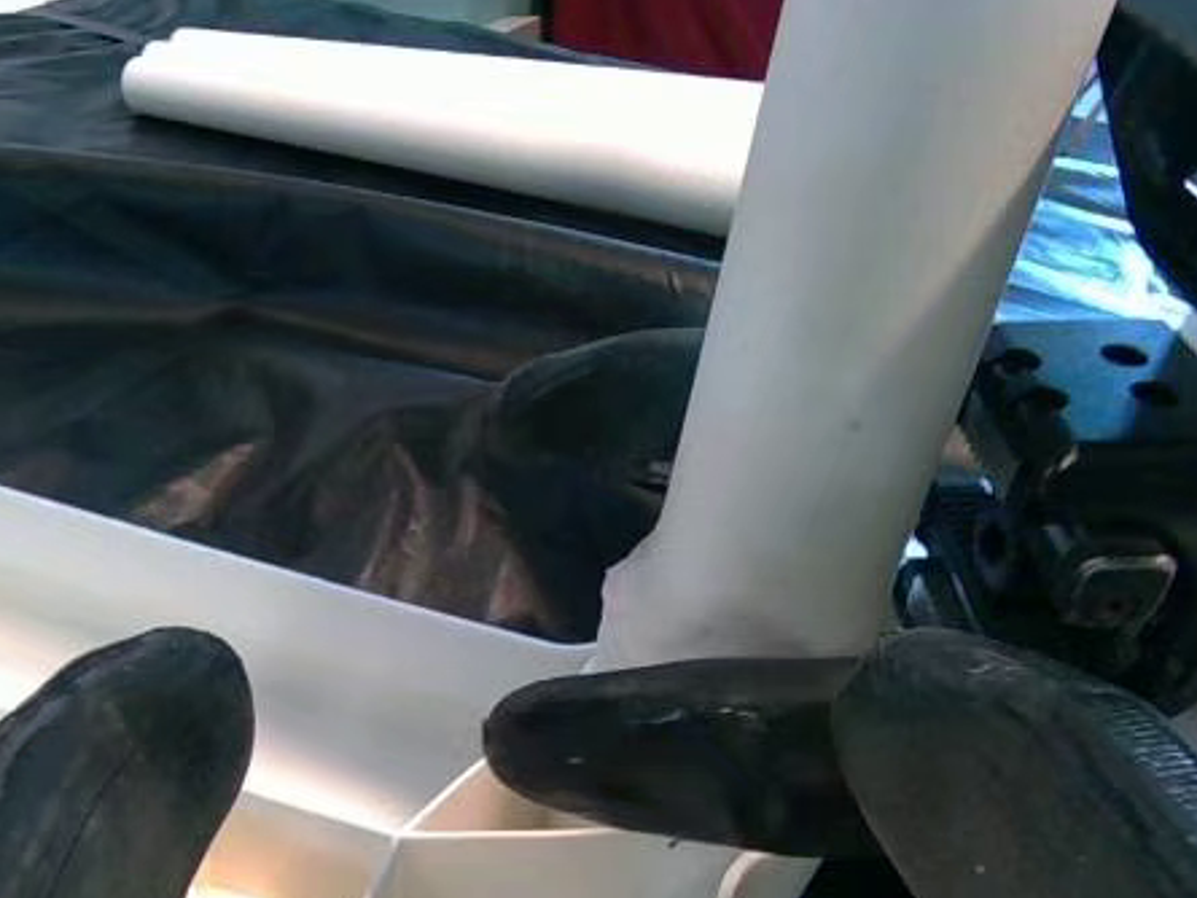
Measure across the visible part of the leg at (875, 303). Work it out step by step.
Actual size ≈ 3.3 cm
Edge pixels: (725, 259), (985, 336)
Size in the image = √((985 − 725)² + (336 − 259)²) = 271 px
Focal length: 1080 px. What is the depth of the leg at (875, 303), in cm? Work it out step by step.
Depth = focal length × actual size ÷ size in the image = 1080 × 3.3 ÷ 271 = 13.2 cm
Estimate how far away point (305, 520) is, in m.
0.26
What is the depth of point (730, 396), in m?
0.14
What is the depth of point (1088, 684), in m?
0.07
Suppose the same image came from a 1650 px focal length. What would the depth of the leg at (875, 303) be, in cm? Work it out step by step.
Depth = focal length × actual size ÷ size in the image = 1650 × 3.3 ÷ 271 = 20.1 cm
